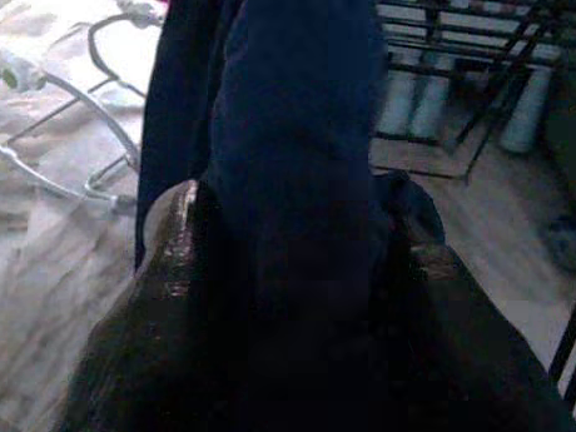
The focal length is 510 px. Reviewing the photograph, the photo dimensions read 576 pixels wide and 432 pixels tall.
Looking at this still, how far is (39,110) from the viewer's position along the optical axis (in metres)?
1.30

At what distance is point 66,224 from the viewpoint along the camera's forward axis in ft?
3.34

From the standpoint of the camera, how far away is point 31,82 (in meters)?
0.92

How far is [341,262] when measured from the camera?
2.76 inches

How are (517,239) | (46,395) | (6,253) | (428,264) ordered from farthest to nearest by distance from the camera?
1. (517,239)
2. (6,253)
3. (46,395)
4. (428,264)

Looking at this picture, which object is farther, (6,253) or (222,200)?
(6,253)

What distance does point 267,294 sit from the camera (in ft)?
0.23

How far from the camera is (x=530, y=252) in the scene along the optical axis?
3.703 ft

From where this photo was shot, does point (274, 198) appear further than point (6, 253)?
No

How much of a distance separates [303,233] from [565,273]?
1171 mm

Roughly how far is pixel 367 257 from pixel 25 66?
3.352 ft

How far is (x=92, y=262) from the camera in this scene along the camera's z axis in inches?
37.71

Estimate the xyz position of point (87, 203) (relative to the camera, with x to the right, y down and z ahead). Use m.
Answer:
(-0.436, -0.027, 1.068)

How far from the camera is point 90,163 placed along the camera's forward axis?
1170mm

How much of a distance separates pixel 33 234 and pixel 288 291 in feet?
3.45

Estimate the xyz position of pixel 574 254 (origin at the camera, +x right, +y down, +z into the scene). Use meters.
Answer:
(0.586, 0.080, 1.089)

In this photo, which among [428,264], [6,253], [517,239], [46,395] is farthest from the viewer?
[517,239]

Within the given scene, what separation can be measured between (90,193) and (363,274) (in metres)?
1.10

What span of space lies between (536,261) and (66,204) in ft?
3.30

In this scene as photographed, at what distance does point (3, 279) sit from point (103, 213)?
9.42 inches

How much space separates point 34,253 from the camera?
0.95 meters

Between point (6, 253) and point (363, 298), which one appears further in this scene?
point (6, 253)

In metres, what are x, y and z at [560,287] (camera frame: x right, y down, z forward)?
(0.542, 0.143, 1.056)
